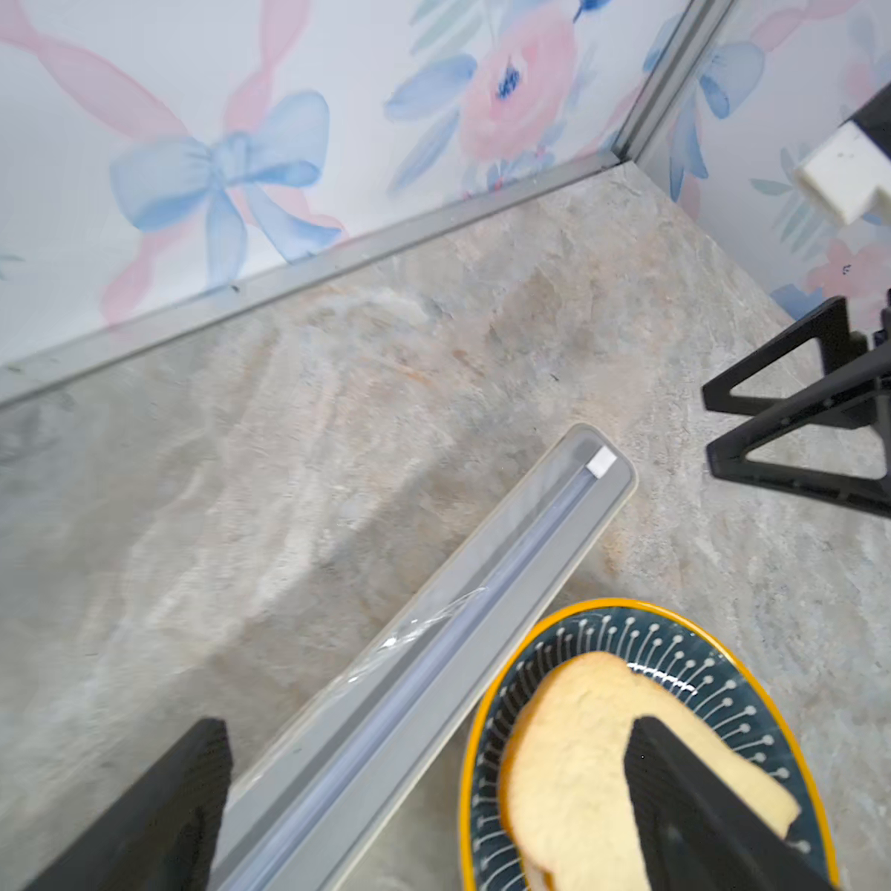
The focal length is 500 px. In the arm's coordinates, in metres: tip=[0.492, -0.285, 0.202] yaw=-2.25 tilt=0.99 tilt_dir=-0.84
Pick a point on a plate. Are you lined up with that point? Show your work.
Plate: at (667, 647)
Spot straight below the gripper: (356, 742)
Gap right in the image ~ 0.188 m
Gap up in the image ~ 0.048 m
Image right, in the arm's axes = (cos(yaw), sin(yaw)) = (cos(-2.25), sin(-2.25)) = (-0.628, -0.778)
Image up, in the arm's axes = (-sin(yaw), cos(yaw)) = (0.778, -0.628)
Move = gap right * image right + gap up * image up = 0.188 * (-0.628, -0.778) + 0.048 * (0.778, -0.628) = (-0.081, -0.176) m
Target = tip + move = (0.492, -0.285) + (-0.081, -0.176) = (0.411, -0.461) m
Distance to move = sqrt((-0.081)**2 + (-0.176)**2) = 0.194 m
Lined up (within 0.02 m)? 0.194 >= 0.02, so no
